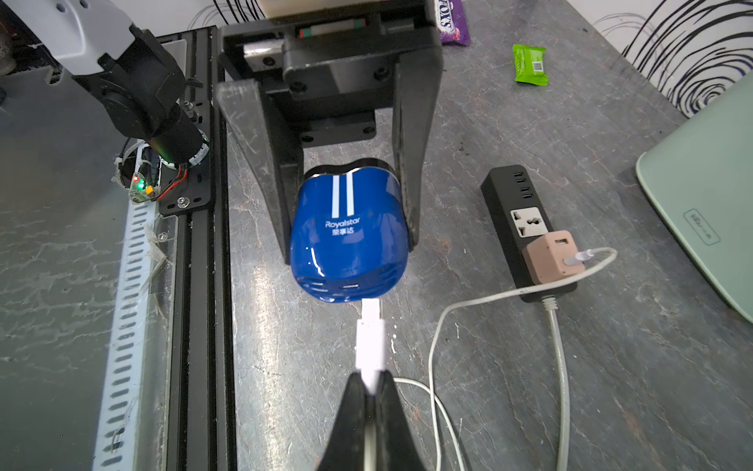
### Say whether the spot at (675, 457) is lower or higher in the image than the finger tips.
Lower.

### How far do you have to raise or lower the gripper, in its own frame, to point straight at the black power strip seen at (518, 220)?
0.037 m down.

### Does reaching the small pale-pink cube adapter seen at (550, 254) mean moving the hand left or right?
Right.

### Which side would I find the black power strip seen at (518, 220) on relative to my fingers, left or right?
Right.

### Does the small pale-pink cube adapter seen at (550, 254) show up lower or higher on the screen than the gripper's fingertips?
Higher.

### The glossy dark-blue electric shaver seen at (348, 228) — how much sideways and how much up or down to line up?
0.010 m left / 0.041 m up.

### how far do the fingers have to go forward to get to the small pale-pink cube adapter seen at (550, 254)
Approximately 0.155 m.

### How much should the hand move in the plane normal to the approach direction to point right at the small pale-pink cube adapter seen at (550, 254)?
0.170 m right / 0.039 m down.

